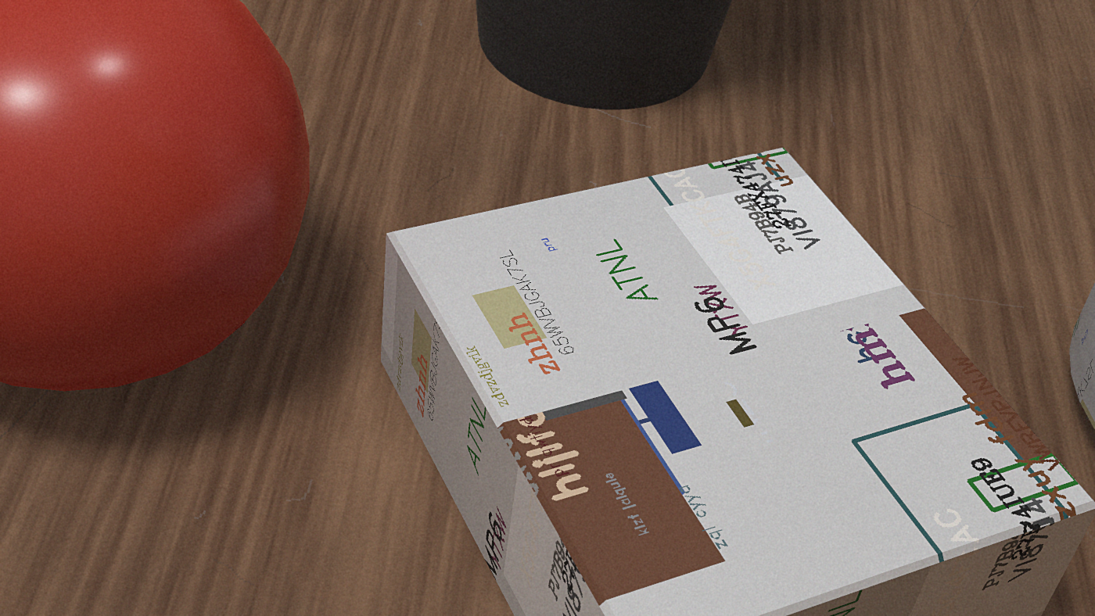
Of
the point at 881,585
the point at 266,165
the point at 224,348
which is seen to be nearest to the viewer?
the point at 881,585

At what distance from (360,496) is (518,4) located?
0.363 ft

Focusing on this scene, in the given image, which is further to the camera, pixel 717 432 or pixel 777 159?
pixel 777 159

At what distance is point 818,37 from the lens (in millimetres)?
340

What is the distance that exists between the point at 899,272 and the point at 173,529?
5.41 inches

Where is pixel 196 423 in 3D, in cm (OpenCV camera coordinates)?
(-5.4, 1.8, 24.2)

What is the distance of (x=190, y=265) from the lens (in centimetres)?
21.3

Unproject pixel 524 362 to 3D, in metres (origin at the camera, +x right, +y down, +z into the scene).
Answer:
(-0.003, 0.008, 0.218)

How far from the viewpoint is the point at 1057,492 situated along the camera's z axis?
0.690ft

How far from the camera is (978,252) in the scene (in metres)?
0.292

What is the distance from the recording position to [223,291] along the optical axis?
0.221 m

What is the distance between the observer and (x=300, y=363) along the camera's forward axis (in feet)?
0.830

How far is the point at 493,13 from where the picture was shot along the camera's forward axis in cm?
30.9

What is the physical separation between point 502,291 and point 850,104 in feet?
0.407

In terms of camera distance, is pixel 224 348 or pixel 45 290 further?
pixel 224 348

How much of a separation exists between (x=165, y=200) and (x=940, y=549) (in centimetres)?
11.1

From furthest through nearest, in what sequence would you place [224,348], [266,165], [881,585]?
[224,348] → [266,165] → [881,585]

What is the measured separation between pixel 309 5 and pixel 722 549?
0.177m

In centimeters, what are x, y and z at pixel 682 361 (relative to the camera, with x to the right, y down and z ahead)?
(1.9, 0.8, 22.1)

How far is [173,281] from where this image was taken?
212mm

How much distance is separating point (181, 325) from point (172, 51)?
0.124ft

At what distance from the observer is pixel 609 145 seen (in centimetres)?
30.4

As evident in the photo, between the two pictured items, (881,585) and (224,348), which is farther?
(224,348)
